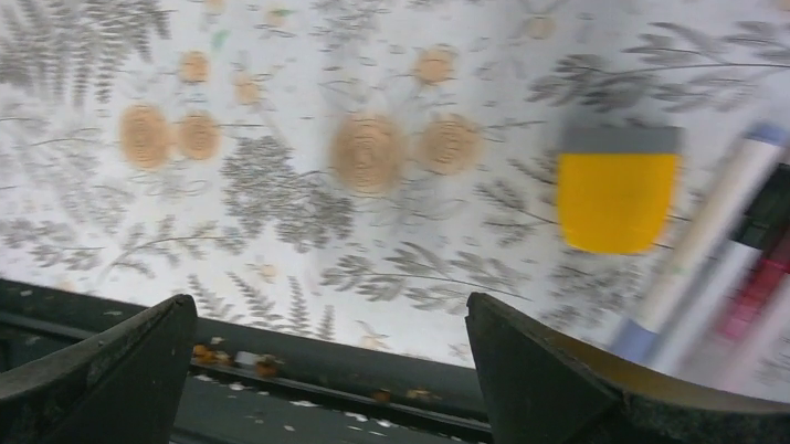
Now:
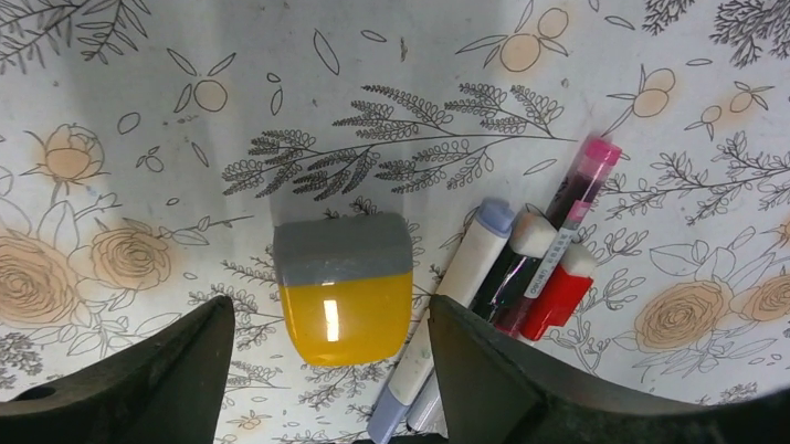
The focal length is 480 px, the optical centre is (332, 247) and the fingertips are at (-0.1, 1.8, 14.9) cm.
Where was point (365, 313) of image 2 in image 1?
[629, 189]
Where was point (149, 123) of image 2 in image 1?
[492, 45]
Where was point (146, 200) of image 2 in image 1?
[473, 101]
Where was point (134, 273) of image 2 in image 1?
[443, 159]
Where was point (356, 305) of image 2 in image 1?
[622, 180]
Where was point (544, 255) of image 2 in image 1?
out of view
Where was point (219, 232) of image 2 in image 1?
[515, 132]
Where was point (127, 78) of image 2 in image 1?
[489, 15]
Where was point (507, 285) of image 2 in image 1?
[776, 205]
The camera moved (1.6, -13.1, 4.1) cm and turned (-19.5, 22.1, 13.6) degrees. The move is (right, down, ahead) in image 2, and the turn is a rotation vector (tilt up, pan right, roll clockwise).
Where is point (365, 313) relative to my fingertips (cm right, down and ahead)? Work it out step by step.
In image 1: (629, 189)
Lens distortion: small
With the camera's turn undone = (629, 189) rotated by (19.5, -22.1, -13.6) degrees = (394, -18)
Parallax in y = -18 − 313 = -331 px
Pixels from centre = -18 − 247 = -265 px
Depth = (focal length × move down − pixels from centre × move ahead) ÷ parallax = (480 × (-13.1) − (-265) × 4.1) ÷ (-331) = (-6288 − (-1086.5)) ÷ (-331) = -5201.5 ÷ (-331) = 15.7 cm
Right of the camera = (x − centre x) × depth ÷ focal length = (365 − 332) × 15.7 ÷ 480 = 1.1 cm
Down from the camera = (y − centre y) × depth ÷ focal length = (313 − 247) × 15.7 ÷ 480 = 2.2 cm
From the fingertips = (right, down, depth) − fingertips = (1.1, 2.2, 15.7) − (-0.1, 1.8, 14.9) = (1.2, 0.4, 0.8) cm
Is that point where the fingertips would close? yes
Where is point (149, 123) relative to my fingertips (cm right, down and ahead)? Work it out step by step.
In image 1: (492, 45)
Lens distortion: small
With the camera's turn undone = (492, 45) rotated by (19.5, -22.1, -13.6) degrees = (232, -195)
Parallax in y = -195 − 123 = -318 px
Pixels from centre = -195 − 247 = -442 px
Depth = (focal length × move down − pixels from centre × move ahead) ÷ parallax = (480 × (-13.1) − (-442) × 4.1) ÷ (-318) = (-6288 − (-1812.2)) ÷ (-318) = -4475.8 ÷ (-318) = 14.1 cm
Right of the camera = (x − centre x) × depth ÷ focal length = (149 − 332) × 14.1 ÷ 480 = -5.4 cm
Down from the camera = (y − centre y) × depth ÷ focal length = (123 − 247) × 14.1 ÷ 480 = -3.6 cm
From the fingertips = (right, down, depth) − fingertips = (-5.4, -3.6, 14.1) − (-0.1, 1.8, 14.9) = (-5.3, -5.4, -0.8) cm
Is that point where the fingertips would close? no
